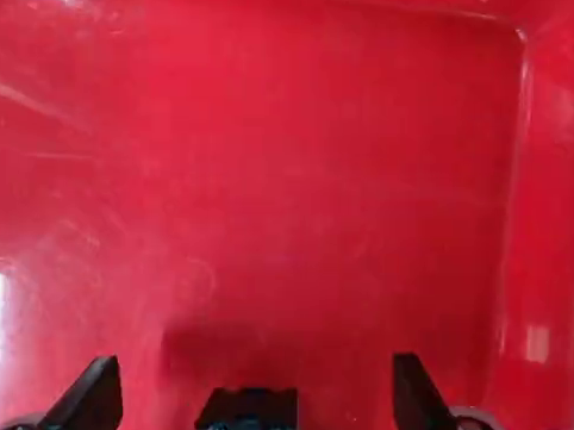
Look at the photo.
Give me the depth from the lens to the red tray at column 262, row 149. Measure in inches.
6.6 in.
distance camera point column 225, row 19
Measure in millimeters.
About 171 mm from the camera.
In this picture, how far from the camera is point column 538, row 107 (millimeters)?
The depth is 159 mm.
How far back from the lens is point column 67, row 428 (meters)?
Its depth is about 0.108 m.
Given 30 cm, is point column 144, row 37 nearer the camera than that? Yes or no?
Yes
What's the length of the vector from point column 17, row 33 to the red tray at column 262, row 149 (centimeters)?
approx 10.4 cm
